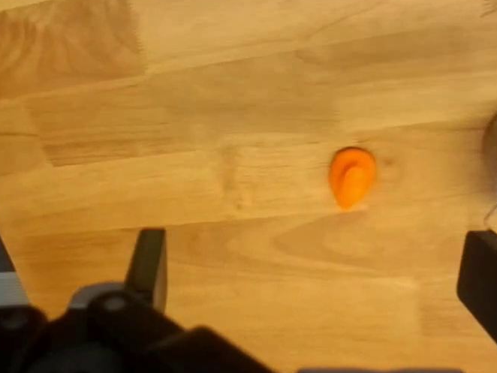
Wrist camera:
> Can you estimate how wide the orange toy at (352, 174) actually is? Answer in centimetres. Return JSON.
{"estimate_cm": 3.8}
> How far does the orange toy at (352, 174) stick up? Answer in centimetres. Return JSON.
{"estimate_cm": 2.7}
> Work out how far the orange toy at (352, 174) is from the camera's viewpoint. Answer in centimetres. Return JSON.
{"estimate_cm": 45.6}
